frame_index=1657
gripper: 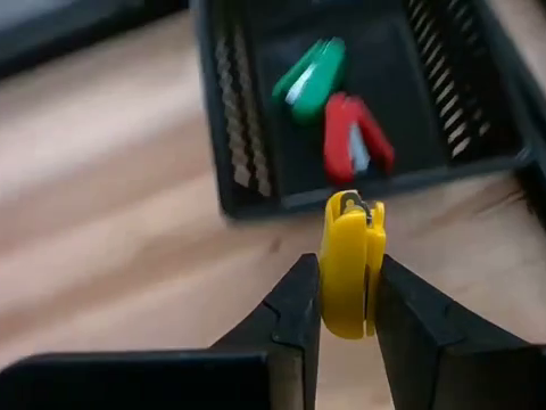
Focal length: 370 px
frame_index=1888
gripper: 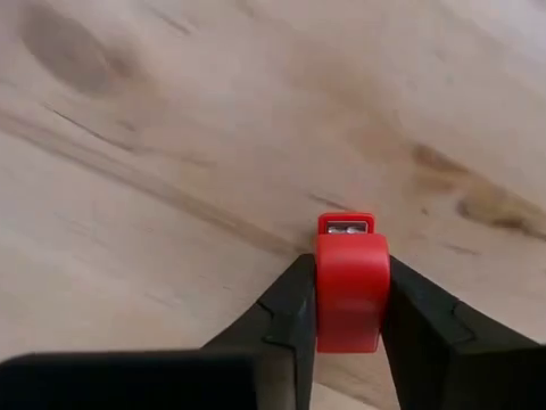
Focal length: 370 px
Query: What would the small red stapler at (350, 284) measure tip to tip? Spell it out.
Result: thirty-seven millimetres
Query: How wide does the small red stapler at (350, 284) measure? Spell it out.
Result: seventeen millimetres
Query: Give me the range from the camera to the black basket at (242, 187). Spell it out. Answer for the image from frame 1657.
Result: one hundred forty-two millimetres
